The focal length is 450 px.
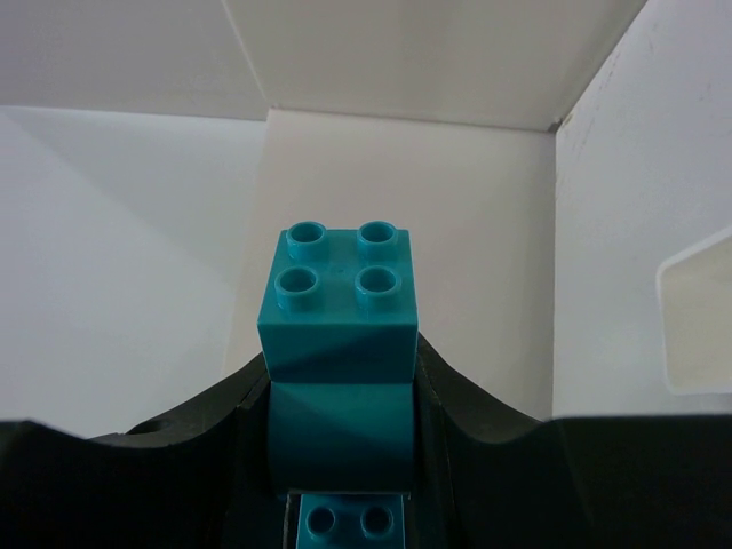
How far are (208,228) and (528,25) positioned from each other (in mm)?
659

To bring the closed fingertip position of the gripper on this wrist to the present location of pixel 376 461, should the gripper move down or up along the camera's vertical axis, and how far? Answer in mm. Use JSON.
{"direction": "down", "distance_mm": 20}

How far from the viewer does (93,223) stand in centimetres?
91.4

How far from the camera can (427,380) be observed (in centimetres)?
9.7

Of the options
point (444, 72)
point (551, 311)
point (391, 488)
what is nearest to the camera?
point (391, 488)

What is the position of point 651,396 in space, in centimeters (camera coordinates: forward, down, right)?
(43.7, 11.6, 27.7)

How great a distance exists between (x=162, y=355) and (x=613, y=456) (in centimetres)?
92.7

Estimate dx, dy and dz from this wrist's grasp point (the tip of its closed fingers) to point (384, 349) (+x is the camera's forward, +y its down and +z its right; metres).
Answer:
(-0.054, -0.004, 0.009)

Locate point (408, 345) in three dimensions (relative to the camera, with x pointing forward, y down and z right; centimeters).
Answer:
(9.5, 1.4, 0.8)

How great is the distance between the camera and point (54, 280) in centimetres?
89.2

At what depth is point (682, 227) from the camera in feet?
1.35

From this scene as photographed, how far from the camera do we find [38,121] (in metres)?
0.96

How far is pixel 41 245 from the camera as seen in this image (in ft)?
2.98

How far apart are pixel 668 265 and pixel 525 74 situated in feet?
1.58

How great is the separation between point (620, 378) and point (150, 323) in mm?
793

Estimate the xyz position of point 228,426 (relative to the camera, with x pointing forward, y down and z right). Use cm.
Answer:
(7.4, 2.4, -2.3)

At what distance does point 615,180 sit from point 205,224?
723mm

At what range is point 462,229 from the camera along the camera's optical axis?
2.707 feet

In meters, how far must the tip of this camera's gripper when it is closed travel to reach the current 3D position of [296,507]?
0.05

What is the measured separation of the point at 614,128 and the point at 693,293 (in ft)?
1.04

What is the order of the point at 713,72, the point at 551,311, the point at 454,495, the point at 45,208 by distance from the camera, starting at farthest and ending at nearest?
the point at 45,208
the point at 551,311
the point at 713,72
the point at 454,495

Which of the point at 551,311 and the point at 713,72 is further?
the point at 551,311

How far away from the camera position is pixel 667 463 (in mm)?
31

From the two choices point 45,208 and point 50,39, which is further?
point 45,208

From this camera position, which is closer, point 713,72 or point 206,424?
point 206,424

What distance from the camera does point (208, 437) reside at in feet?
0.21

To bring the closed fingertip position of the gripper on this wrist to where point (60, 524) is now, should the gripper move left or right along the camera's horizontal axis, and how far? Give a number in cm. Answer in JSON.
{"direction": "left", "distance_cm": 2.1}
